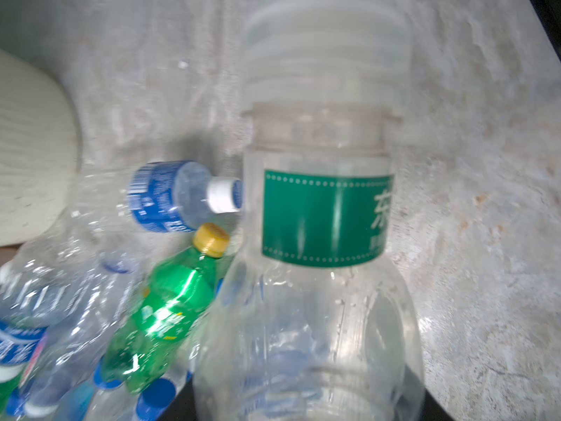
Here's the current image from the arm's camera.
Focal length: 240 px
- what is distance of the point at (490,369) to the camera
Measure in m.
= 0.189
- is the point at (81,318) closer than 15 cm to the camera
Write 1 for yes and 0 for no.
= 0
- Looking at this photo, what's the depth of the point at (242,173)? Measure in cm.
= 25.4
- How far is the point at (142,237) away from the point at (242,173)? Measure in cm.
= 14.0
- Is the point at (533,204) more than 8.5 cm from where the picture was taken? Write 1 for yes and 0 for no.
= 1
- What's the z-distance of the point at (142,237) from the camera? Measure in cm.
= 29.0
